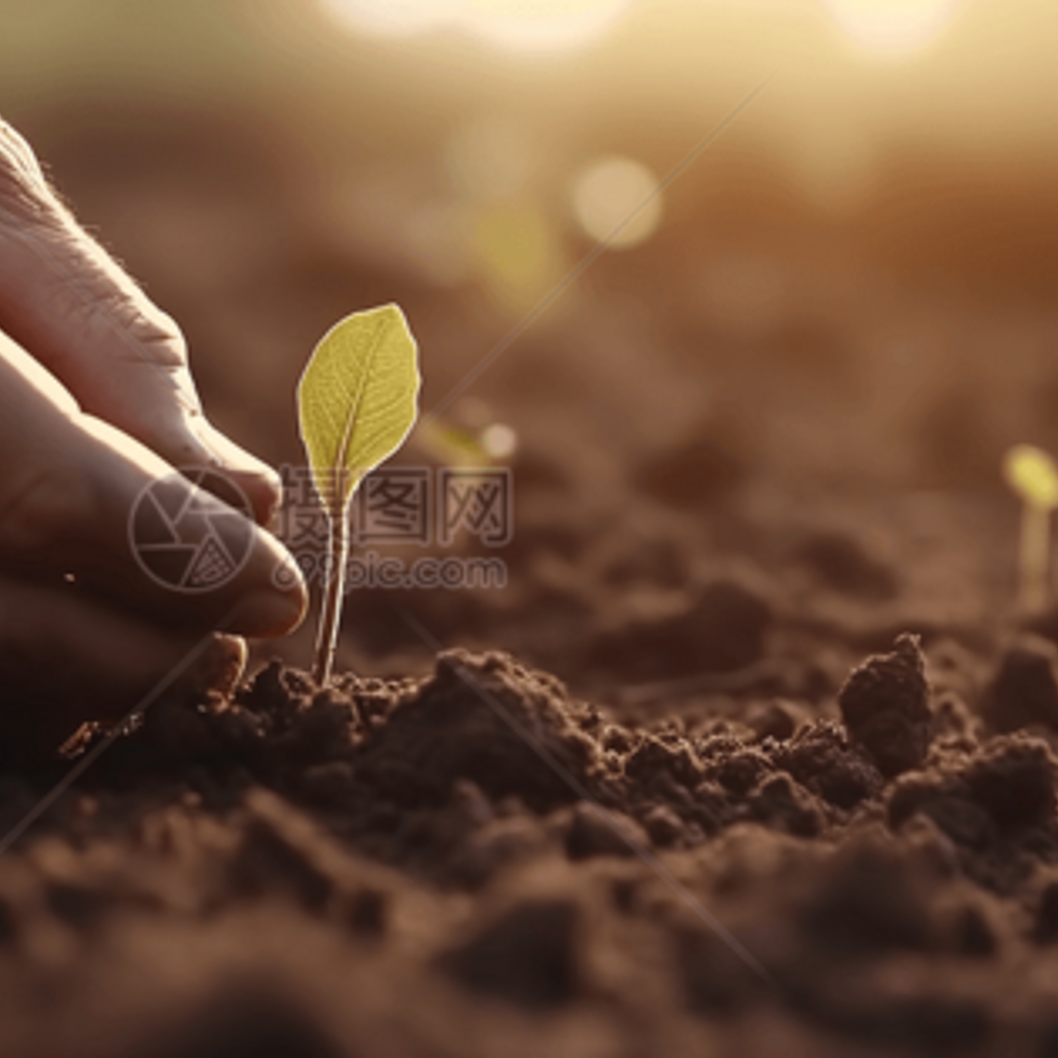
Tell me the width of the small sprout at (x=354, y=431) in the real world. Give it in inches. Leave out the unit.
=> 0.6
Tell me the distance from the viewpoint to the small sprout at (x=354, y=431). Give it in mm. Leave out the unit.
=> 242
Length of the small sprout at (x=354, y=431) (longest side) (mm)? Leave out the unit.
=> 56
